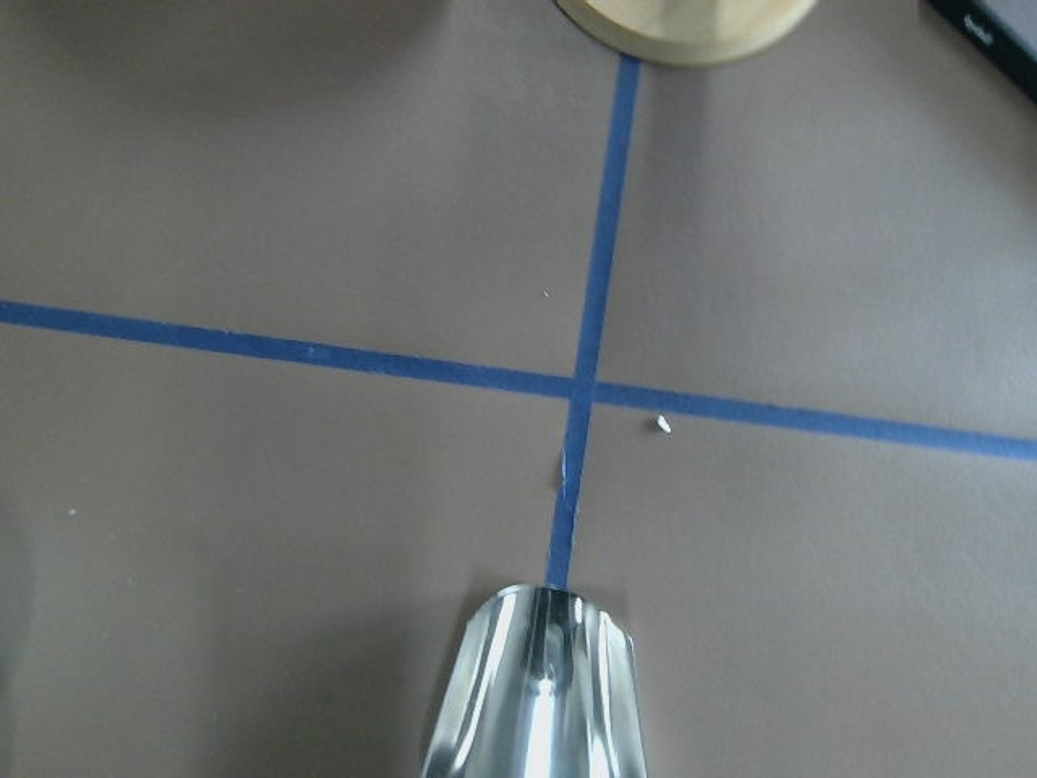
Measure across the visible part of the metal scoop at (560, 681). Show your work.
Actual size ≈ 7.8 cm
Opposite edges: (449, 681), (634, 681)
Size in the image = 634 − 449 = 185 px
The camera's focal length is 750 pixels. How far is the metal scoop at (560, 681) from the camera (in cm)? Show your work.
Distance from the camera = focal length × actual size ÷ size in the image = 750 × 7.8 ÷ 185 = 31.6 cm
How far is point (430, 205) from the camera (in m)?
0.339
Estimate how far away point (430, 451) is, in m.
0.333
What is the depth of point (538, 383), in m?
0.337
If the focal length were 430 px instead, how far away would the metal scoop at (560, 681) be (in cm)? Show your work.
Distance from the camera = focal length × actual size ÷ size in the image = 430 × 7.8 ÷ 185 = 18.1 cm
